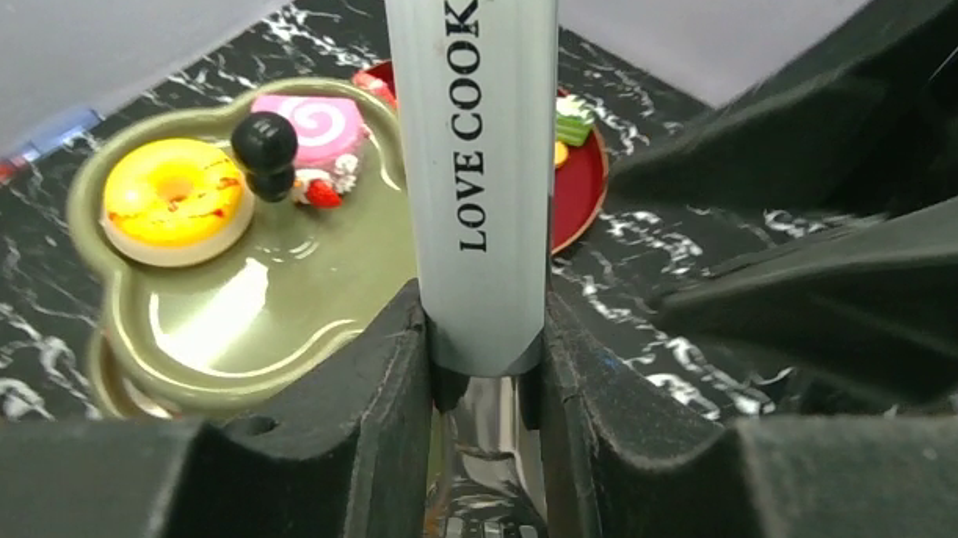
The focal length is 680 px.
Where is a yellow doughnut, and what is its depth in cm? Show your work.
Location: (177, 201)
Edges: (177, 138), (177, 265)
Size in pixels = 265 - 138 = 127 px
Real size ≈ 6.5 cm
Depth = focal length × real size / size in pixels = 680 × 6.5 / 127 = 34.8 cm
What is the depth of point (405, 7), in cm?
8.4
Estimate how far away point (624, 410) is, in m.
0.080
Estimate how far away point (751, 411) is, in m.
0.601
